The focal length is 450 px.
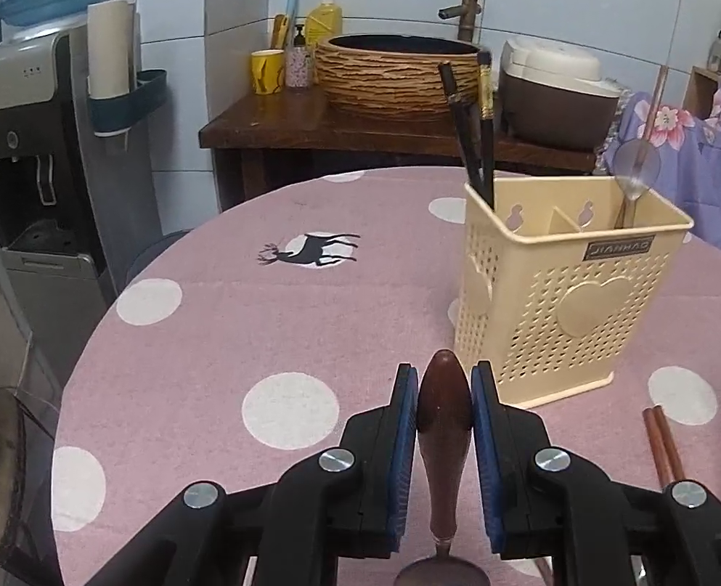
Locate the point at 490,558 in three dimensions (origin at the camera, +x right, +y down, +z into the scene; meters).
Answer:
(0.068, 0.157, 0.219)

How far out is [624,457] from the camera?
0.860 feet

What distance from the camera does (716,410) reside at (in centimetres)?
27.9

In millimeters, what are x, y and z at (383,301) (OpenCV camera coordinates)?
(20, 8, 407)

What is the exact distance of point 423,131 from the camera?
2.558ft

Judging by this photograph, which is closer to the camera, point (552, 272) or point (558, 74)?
point (552, 272)

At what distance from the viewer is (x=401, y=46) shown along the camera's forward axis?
970 mm

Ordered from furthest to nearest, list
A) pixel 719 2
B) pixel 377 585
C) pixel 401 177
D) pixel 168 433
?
pixel 719 2 → pixel 401 177 → pixel 168 433 → pixel 377 585

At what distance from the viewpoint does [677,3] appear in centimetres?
83.9

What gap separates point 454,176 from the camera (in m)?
0.622

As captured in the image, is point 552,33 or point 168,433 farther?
point 552,33

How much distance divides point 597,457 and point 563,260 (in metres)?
0.155

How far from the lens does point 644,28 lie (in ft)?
3.009

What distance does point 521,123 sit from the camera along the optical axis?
744mm

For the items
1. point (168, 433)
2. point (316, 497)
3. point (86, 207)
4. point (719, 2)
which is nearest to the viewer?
point (316, 497)

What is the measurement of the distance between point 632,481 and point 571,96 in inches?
25.74

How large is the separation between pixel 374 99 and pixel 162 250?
1.842ft

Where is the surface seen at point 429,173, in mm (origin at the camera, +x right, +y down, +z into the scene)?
(98, -174, 630)

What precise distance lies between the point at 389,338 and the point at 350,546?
0.992 ft

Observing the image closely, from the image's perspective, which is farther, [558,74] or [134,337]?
[558,74]

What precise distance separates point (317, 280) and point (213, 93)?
640mm

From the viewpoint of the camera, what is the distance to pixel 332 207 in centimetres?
54.3

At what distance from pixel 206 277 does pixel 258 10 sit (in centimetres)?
88.1
